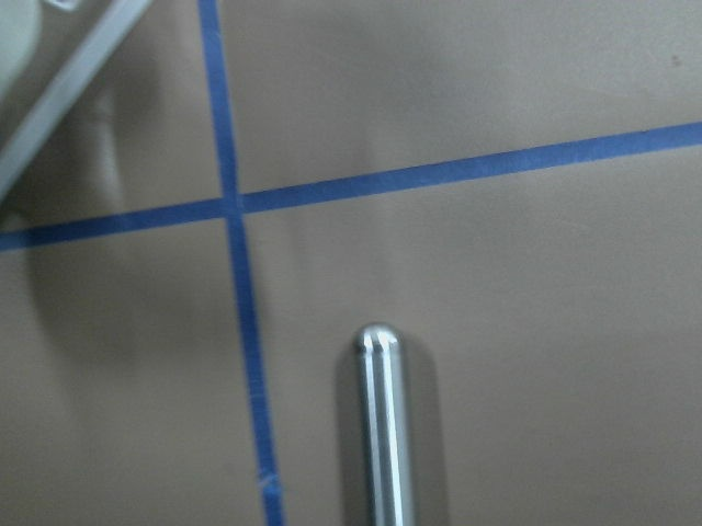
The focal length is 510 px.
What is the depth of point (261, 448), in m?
0.24
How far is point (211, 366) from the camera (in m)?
0.25
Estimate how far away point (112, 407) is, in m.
0.26
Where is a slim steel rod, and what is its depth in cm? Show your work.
Location: (381, 361)
Endpoints: (364, 427), (407, 424)
Size in the image = √((407 − 364)² + (427 − 424)²) = 43 px
Physical size ≈ 1.9 cm
Depth = focal length × physical size ÷ size in the image = 510 × 1.9 ÷ 43 = 22.5 cm
